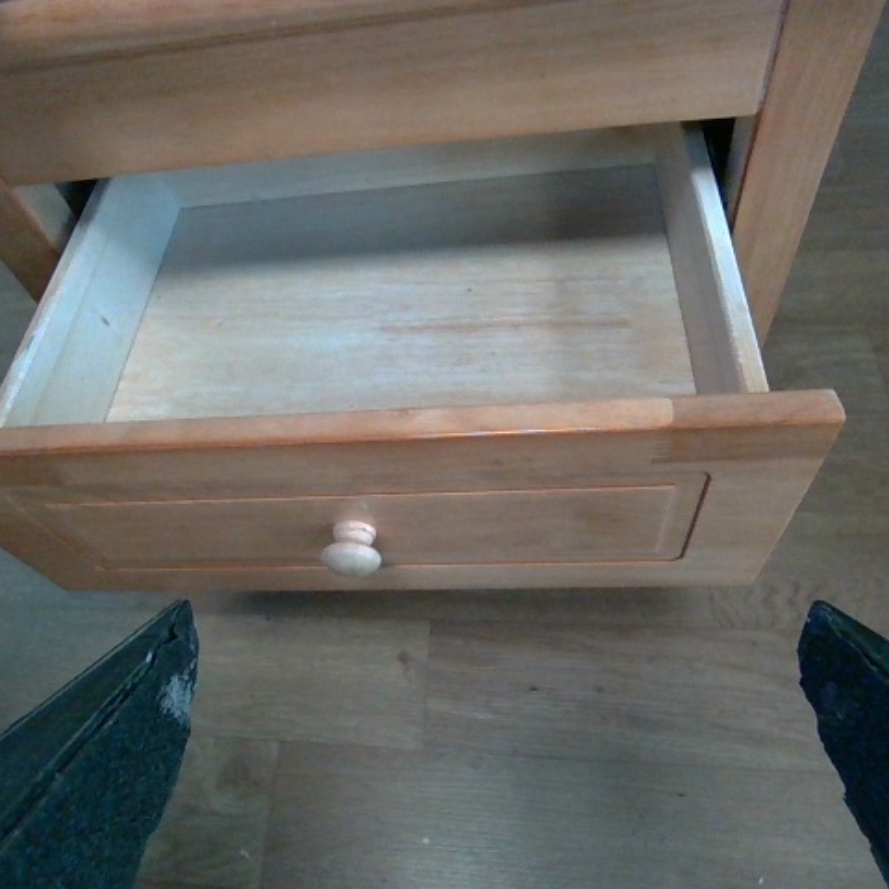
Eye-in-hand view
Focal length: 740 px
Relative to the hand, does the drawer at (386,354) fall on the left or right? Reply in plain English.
With respect to the fingers, the drawer at (386,354) is located on the left.
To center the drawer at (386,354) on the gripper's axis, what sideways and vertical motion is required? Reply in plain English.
The alignment correction needed for the drawer at (386,354) in the gripper frame is 31 mm left and 96 mm down.
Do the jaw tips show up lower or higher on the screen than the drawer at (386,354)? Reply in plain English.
The jaw tips are lower in the picture.
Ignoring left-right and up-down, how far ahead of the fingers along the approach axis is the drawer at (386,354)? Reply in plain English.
To be level with the drawer at (386,354), the gripper must still advance 326 mm.
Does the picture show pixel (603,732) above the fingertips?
No.
